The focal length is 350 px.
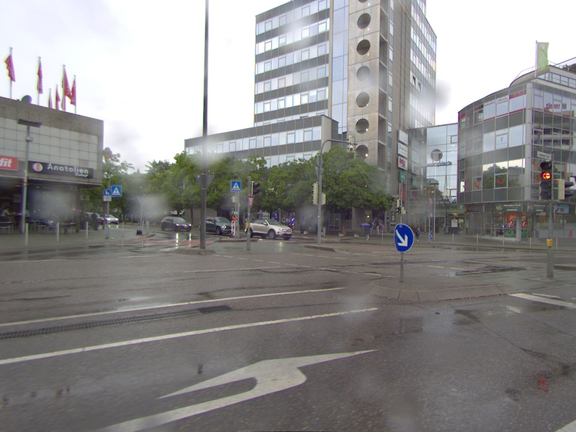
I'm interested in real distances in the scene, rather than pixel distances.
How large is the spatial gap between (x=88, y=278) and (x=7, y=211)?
21352 millimetres

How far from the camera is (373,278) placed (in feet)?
24.5

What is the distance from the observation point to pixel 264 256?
12.9m

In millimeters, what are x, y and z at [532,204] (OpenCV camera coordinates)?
(26343, -1157, 37548)

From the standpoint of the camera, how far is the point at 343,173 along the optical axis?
41.5 meters

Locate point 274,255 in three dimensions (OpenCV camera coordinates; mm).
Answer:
(-502, 1410, 13010)

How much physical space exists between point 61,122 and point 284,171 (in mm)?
27805

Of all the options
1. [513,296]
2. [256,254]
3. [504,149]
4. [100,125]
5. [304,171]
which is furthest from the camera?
[304,171]

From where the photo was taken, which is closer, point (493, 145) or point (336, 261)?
point (336, 261)

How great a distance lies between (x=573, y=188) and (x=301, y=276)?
45211 millimetres

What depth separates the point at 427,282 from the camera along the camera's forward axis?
7.24 m

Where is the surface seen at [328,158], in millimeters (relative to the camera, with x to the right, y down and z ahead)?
(4979, -6674, 43061)

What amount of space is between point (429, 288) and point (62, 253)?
11.1 meters

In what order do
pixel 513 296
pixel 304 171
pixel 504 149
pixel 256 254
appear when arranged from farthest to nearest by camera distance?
pixel 304 171 > pixel 504 149 > pixel 256 254 > pixel 513 296

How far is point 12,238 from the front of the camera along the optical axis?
16394 millimetres

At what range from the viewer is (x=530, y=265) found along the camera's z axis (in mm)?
12281

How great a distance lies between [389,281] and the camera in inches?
294

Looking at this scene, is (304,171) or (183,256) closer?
(183,256)

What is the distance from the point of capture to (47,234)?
18965mm

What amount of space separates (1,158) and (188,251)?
16.6 m

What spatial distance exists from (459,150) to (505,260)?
35.5 m

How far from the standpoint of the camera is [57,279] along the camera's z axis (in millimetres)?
7624

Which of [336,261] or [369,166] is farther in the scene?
[369,166]
